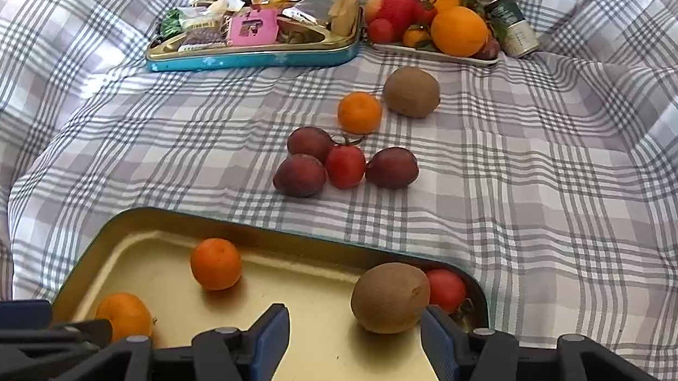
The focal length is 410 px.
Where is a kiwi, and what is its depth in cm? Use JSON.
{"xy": [392, 294], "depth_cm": 26.1}
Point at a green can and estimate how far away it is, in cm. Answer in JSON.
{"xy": [514, 33], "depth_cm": 53.7}
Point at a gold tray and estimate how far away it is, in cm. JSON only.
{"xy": [341, 374], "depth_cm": 26.3}
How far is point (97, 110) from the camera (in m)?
0.435
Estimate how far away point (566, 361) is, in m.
0.074
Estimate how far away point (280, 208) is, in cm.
33.2
